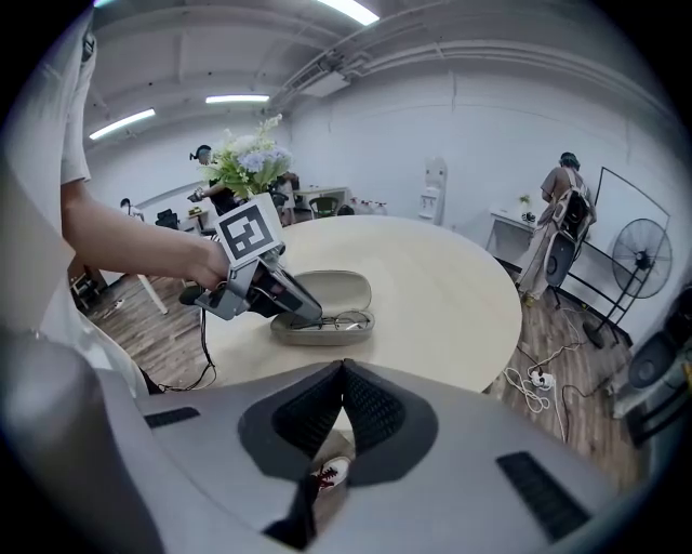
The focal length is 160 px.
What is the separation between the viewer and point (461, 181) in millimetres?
1824

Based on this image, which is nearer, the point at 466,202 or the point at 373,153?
the point at 466,202

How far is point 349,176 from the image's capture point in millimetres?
3066

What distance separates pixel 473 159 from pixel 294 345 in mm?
2836

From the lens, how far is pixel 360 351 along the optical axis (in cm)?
24.9

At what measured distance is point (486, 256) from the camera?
1.613 ft

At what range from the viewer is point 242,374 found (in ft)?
0.699

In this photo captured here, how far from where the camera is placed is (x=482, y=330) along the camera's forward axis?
0.253m

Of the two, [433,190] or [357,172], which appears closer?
[433,190]

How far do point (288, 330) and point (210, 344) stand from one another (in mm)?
179

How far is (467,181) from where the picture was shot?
5.782 ft

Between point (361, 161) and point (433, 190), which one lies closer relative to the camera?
point (433, 190)

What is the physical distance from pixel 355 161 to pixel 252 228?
3521 millimetres

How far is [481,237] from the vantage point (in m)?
1.976

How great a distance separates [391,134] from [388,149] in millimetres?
264

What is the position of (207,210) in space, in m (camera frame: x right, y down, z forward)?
(-3.420, -1.747, 3.151)

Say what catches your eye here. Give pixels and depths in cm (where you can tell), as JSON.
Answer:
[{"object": "glasses", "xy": [344, 319]}, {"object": "case", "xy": [337, 290], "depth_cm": 33.3}, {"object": "fan", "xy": [641, 260]}]

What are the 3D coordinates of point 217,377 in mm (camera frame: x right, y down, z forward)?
(-209, 158, 205)
